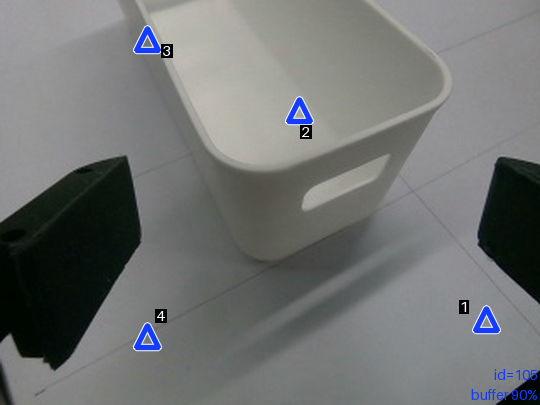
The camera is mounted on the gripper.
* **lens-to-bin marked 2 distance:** 0.25 metres.
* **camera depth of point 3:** 0.17 metres.
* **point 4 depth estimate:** 0.18 metres.
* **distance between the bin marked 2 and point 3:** 0.11 metres.
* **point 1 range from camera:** 0.18 metres.
